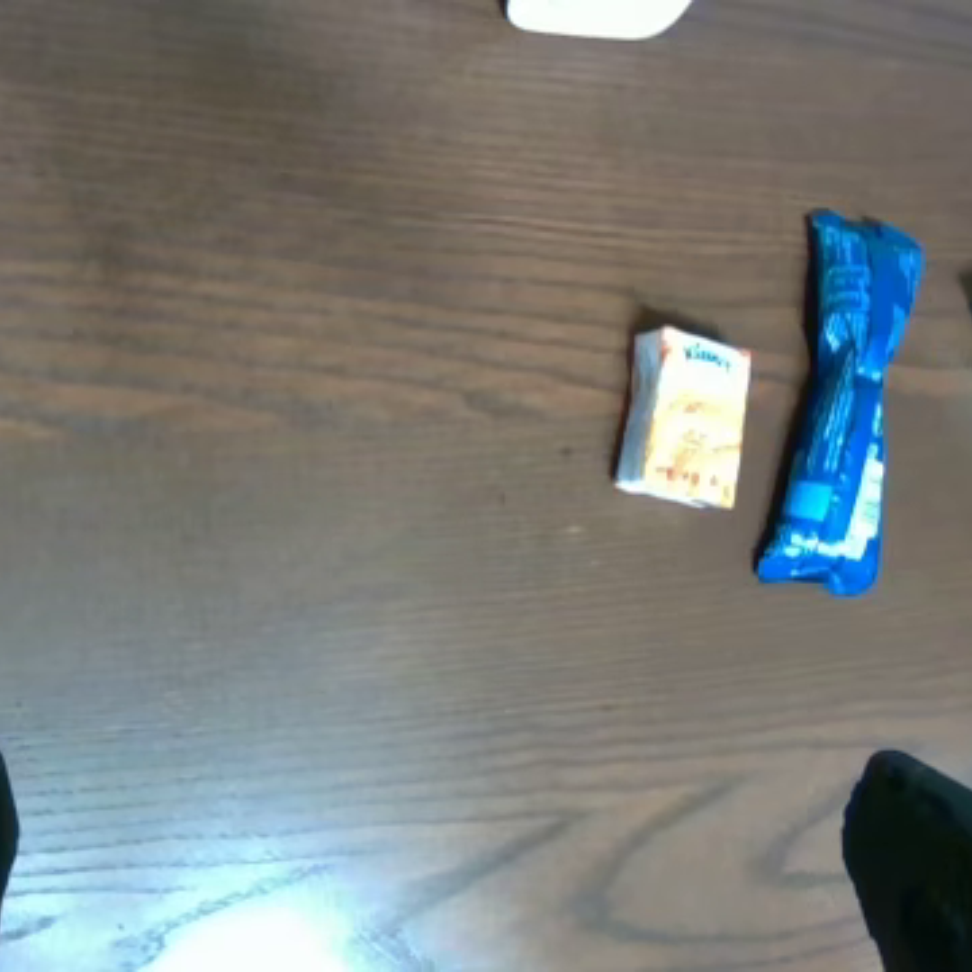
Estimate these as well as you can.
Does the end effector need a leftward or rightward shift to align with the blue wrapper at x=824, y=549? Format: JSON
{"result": "right"}
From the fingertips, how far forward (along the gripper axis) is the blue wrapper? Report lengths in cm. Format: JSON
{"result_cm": 30.0}
